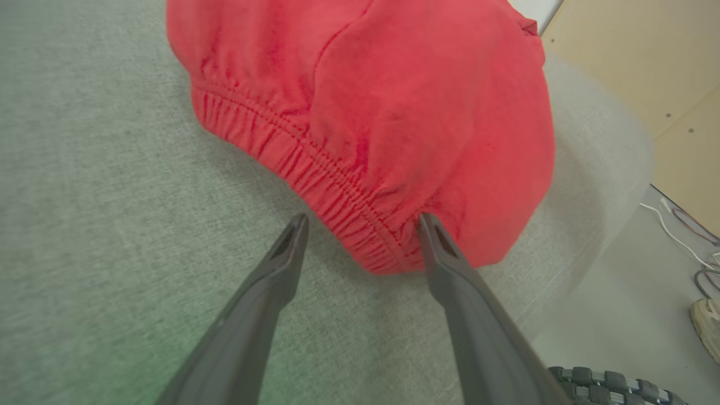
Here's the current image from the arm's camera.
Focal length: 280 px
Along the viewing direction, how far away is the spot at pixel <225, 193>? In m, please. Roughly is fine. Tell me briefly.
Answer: The depth is 0.11 meters.
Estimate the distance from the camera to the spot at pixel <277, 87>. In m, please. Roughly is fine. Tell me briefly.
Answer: I'd estimate 0.11 meters.
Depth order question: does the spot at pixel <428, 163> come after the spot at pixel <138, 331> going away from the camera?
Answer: yes
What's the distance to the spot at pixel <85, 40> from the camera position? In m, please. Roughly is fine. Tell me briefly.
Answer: 0.13 meters.
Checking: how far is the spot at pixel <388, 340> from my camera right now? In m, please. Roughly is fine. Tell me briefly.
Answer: Somewhere near 0.12 meters.
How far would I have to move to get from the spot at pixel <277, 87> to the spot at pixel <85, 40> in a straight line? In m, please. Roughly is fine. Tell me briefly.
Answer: 0.12 meters
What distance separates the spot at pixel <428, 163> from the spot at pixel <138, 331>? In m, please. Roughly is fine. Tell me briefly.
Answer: ~0.12 meters
